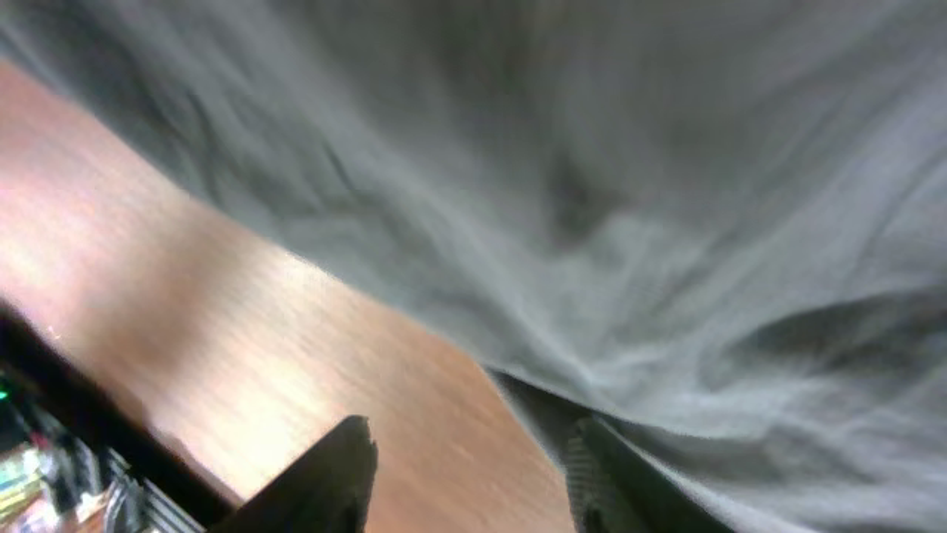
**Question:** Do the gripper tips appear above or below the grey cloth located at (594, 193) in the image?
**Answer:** The gripper tips appear below the grey cloth located at (594, 193) in the image.

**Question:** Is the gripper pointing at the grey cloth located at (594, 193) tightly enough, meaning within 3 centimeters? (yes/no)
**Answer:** No.

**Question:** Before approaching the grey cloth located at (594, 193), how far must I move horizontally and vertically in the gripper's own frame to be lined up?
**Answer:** Move 0.035 meters to the right and 0.033 meters up.

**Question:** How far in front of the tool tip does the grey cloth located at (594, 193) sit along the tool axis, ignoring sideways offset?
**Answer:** Looks like 0.062 meters.

